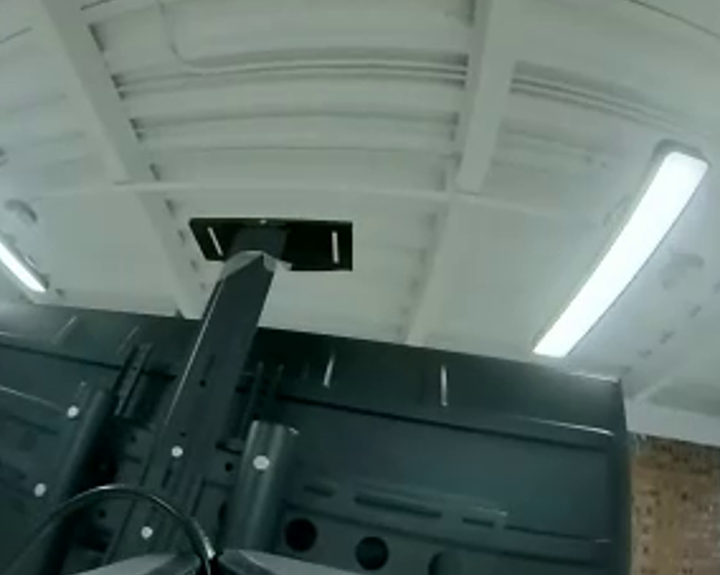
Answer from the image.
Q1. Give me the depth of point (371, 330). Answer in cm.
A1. 275.2 centimeters.

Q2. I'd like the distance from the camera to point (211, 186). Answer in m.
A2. 1.620 meters.

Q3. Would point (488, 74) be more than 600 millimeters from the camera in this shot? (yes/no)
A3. Yes.

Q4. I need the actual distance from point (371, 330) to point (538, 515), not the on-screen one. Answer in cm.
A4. 234.8 centimeters.

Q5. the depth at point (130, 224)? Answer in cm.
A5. 181.6 centimeters.

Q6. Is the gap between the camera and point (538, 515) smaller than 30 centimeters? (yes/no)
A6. No.

